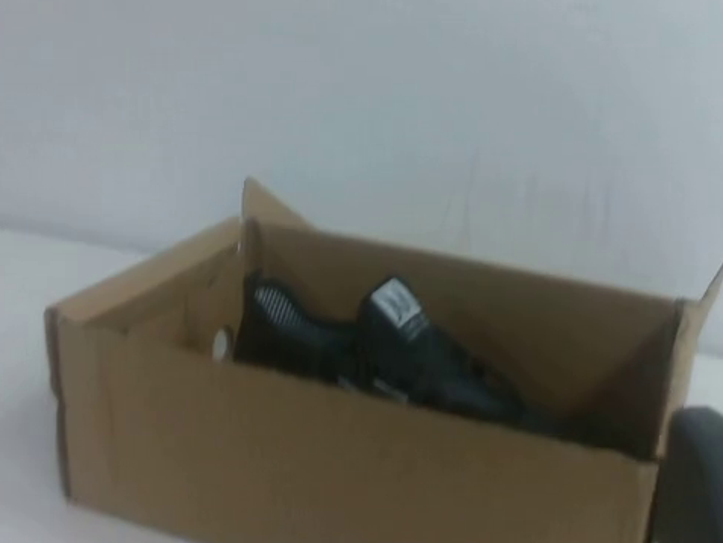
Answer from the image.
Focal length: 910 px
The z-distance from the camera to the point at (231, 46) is 0.840 m.
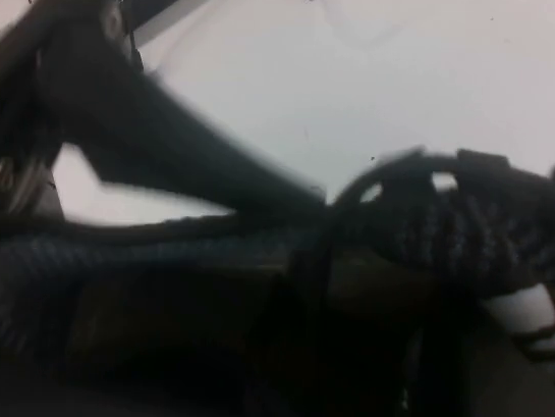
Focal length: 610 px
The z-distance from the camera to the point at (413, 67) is 0.544 m.
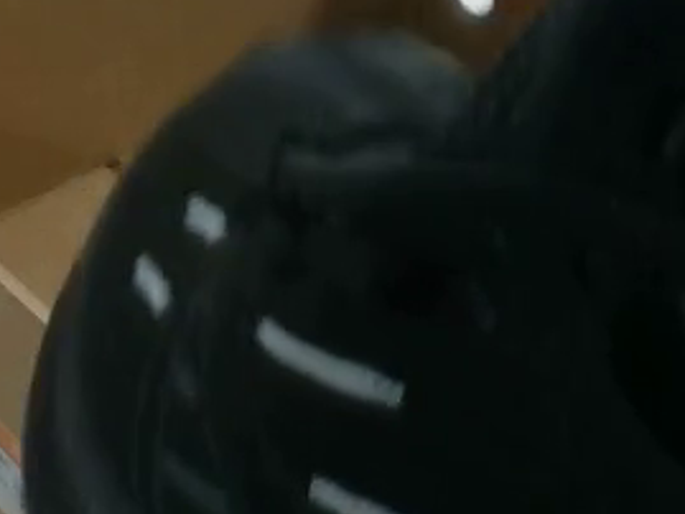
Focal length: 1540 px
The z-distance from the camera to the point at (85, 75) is 0.613 m.
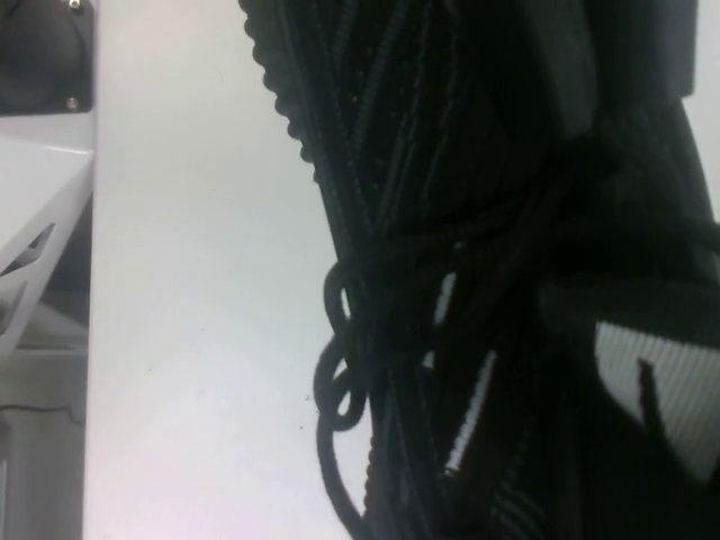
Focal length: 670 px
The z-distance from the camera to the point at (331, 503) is 0.373 m.
